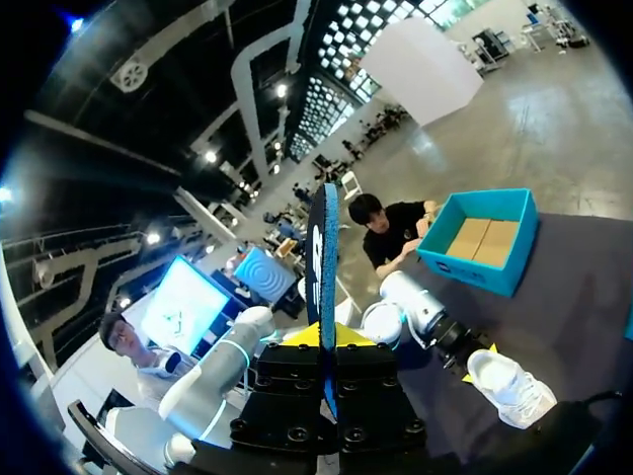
Distance, the surface at (288, 153) to the surface at (369, 271) in meters? Tell me briefly.
Answer: 5.94 metres or so.
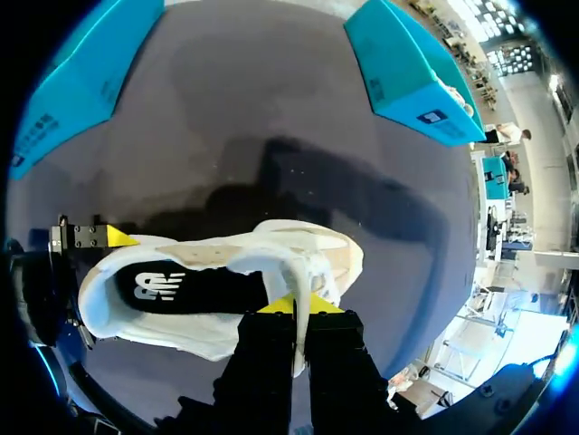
Distance, the surface at (282, 176) to the surface at (417, 261) in meters? Tell me briefly.
Answer: 0.32 metres or so.
